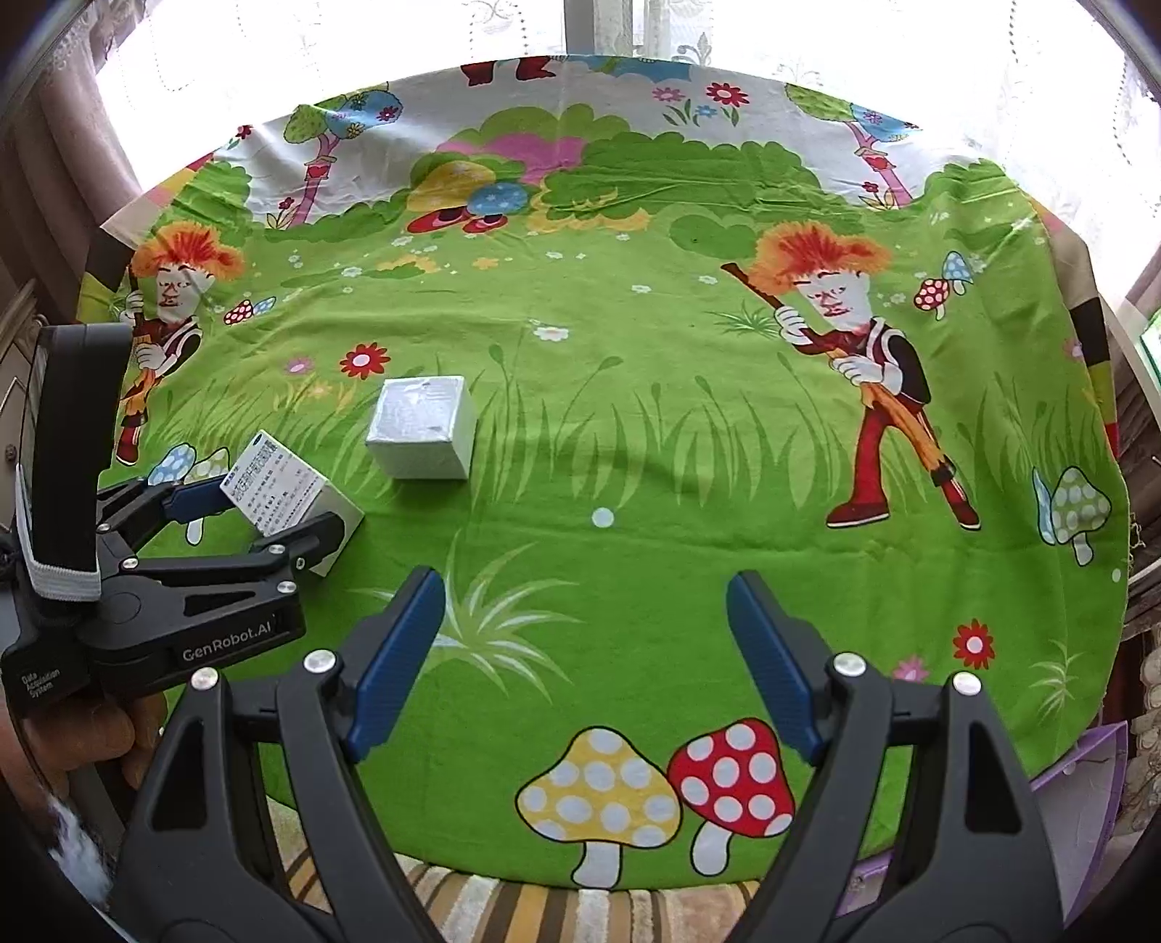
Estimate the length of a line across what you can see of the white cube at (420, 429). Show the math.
Real size ≈ 5.0 cm
Edges: (420, 480), (421, 377)
Size in pixels = √((421 - 420)² + (480 - 377)²) = 103 px
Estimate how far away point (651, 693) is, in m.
0.16
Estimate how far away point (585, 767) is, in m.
0.14
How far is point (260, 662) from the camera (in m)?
0.16
